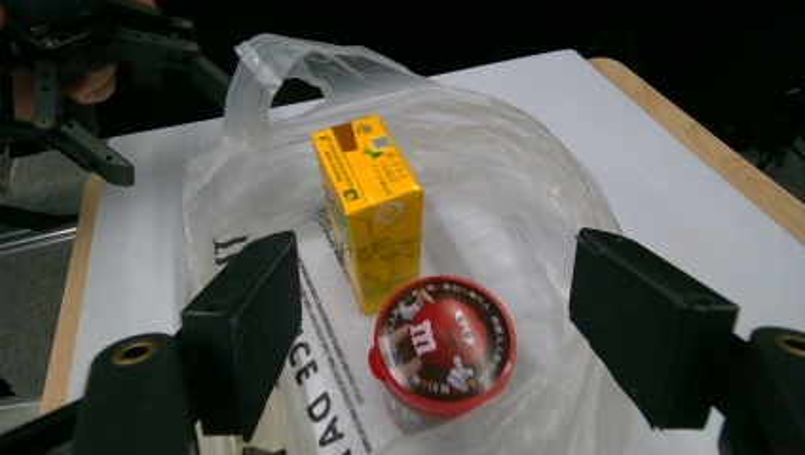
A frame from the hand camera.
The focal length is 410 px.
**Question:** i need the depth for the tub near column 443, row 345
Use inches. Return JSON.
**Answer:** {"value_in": 7.1}

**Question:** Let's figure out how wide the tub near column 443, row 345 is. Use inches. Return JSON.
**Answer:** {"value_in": 2.4}

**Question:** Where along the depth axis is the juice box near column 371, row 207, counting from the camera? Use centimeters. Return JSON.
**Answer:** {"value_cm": 19.4}

